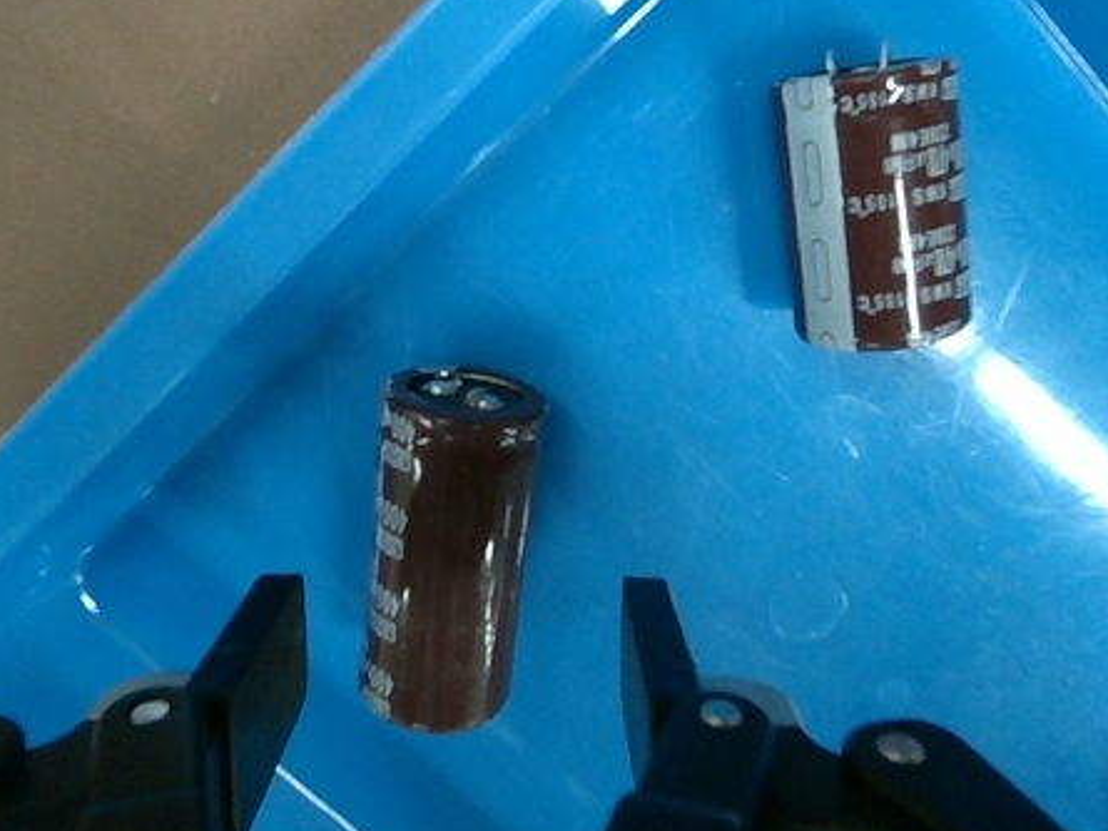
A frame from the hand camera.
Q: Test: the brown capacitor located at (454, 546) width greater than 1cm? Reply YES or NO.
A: YES
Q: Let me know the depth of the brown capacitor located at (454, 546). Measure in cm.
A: It's roughly 16.8cm from the lens.
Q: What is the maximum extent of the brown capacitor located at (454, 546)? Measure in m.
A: I'd put the brown capacitor located at (454, 546) at 0.067m.
